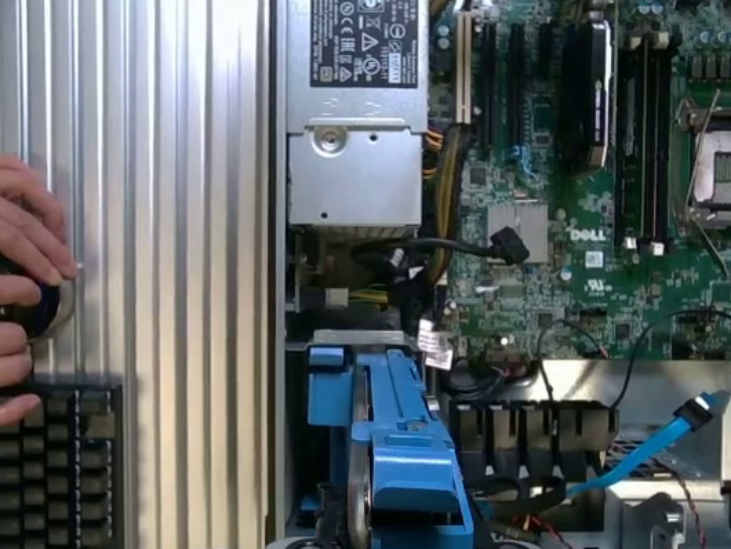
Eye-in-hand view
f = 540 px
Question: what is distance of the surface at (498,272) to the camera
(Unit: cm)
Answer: Approximately 40.7 cm.

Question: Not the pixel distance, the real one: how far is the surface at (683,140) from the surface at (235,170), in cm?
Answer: Approximately 33.9 cm.

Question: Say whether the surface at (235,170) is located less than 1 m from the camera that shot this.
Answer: Yes.

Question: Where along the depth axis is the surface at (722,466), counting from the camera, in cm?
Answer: Approximately 32.6 cm.

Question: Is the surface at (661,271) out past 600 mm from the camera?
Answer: No.

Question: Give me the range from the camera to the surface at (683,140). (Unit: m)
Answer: Approximately 0.410 m.

